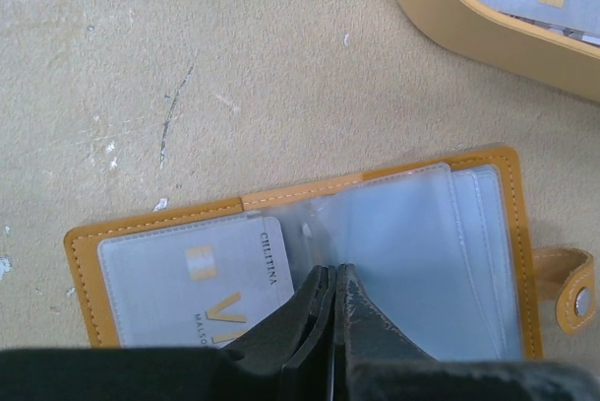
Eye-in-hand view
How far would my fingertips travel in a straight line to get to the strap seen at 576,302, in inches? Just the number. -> 3.2
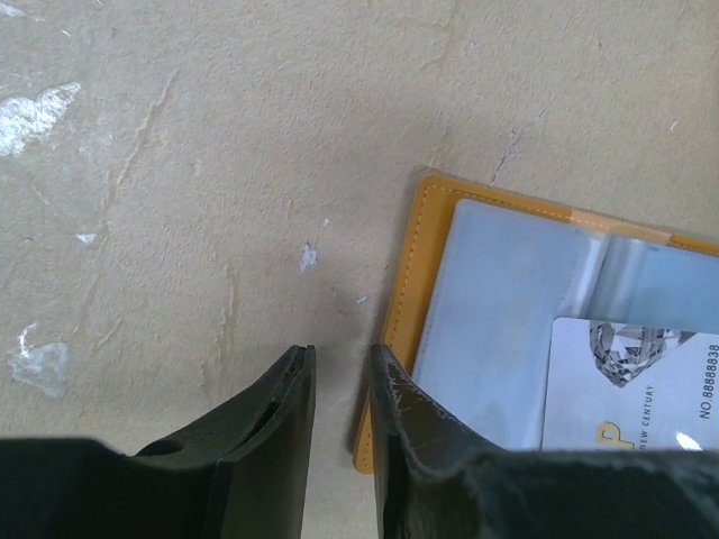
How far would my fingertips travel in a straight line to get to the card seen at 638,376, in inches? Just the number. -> 4.0
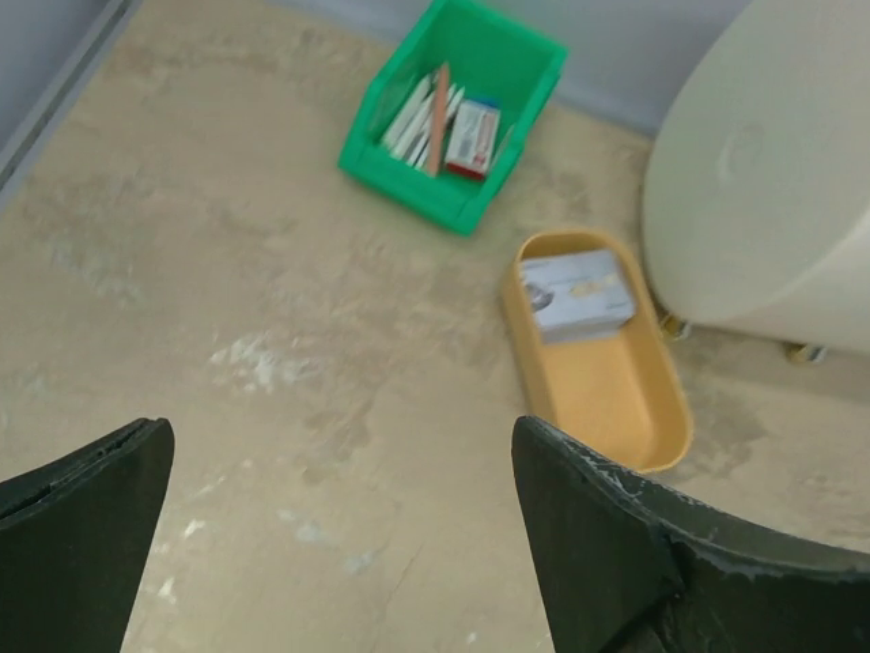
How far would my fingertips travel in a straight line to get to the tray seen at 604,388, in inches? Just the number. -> 14.2
